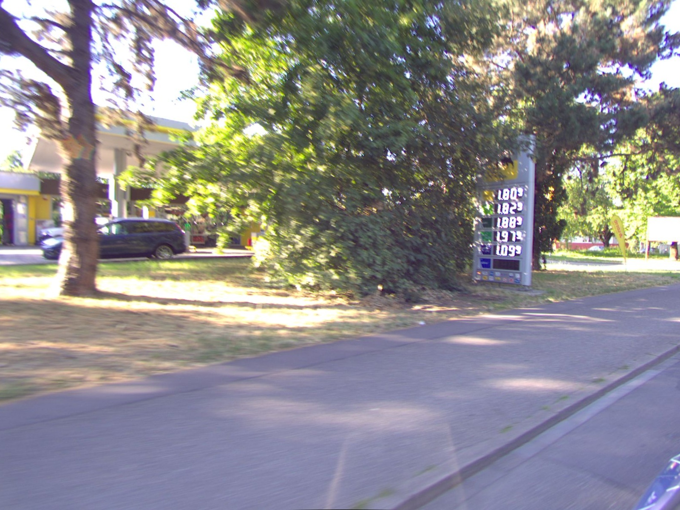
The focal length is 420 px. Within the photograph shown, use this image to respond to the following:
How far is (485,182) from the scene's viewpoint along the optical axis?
12.5 m

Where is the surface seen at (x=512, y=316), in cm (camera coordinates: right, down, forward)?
(319, 109, 779)

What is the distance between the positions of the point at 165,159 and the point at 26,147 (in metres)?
4.03

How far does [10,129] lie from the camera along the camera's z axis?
400 inches

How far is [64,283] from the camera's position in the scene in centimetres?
784

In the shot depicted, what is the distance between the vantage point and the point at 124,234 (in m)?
14.3

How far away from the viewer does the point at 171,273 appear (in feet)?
36.1

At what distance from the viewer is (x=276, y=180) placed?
869 centimetres

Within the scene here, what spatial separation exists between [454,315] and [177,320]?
187 inches

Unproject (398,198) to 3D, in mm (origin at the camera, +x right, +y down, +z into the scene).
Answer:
(1428, -1325, 10164)

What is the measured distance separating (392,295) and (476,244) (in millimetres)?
4780

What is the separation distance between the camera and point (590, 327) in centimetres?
717

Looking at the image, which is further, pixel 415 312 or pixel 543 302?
pixel 543 302

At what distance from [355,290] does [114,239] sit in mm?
9493

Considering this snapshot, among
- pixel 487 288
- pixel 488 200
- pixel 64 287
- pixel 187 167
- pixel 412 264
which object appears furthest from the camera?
pixel 488 200

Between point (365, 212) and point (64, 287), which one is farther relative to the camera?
point (365, 212)

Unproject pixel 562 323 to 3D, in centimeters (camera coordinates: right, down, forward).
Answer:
(391, 115, 734)

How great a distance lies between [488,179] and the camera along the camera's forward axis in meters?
12.4

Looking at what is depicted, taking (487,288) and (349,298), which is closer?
(349,298)

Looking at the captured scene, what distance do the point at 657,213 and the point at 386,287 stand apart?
28.1 metres

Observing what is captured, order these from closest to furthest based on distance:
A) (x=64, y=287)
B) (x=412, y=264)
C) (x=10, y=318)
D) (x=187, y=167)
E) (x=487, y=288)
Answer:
(x=10, y=318) → (x=64, y=287) → (x=187, y=167) → (x=412, y=264) → (x=487, y=288)

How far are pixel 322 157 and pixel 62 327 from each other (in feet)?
18.0

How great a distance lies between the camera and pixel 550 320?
298 inches
